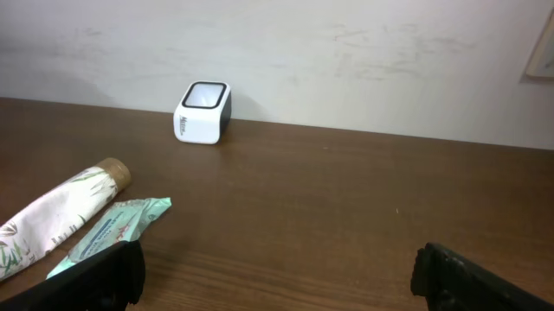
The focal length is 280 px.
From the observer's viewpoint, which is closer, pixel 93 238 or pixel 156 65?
pixel 93 238

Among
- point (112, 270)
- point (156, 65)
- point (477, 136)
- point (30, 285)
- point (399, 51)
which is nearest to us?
point (112, 270)

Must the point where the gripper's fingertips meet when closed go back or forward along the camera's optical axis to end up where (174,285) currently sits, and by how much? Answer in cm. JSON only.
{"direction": "forward", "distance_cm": 18.0}

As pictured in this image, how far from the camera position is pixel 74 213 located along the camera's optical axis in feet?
1.068

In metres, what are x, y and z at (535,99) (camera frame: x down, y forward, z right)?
(-0.103, 0.520, 0.486)

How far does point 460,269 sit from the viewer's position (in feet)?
0.241

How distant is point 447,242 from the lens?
1.092ft

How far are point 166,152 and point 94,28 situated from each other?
0.361m

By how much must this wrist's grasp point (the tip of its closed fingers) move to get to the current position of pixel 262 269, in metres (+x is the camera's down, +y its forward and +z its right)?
(0.086, 0.198, -0.012)

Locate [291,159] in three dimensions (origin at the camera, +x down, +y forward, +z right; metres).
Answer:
(0.008, 0.499, 0.030)

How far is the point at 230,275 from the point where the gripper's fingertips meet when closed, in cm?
21.6

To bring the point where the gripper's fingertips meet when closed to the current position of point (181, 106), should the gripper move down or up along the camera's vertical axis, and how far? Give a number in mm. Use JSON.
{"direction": "up", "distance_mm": 126}

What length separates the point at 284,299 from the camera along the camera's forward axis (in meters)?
0.265

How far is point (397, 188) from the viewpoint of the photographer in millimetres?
427

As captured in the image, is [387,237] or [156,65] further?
[156,65]

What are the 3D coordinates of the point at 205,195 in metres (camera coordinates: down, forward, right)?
(0.059, 0.402, -0.099)

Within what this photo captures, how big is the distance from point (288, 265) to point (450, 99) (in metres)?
0.472

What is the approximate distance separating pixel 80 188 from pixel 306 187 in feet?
0.968

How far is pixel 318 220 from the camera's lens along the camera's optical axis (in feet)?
1.187

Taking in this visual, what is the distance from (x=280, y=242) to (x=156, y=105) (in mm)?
512

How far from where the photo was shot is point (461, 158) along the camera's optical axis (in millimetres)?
518

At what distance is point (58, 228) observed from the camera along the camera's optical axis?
31.0 cm

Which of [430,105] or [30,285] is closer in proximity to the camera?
[30,285]

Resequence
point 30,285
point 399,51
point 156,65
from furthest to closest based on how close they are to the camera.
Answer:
point 156,65 → point 399,51 → point 30,285

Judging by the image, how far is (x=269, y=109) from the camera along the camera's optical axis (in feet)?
2.067

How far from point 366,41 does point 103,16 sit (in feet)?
1.825

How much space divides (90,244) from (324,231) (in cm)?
25.2
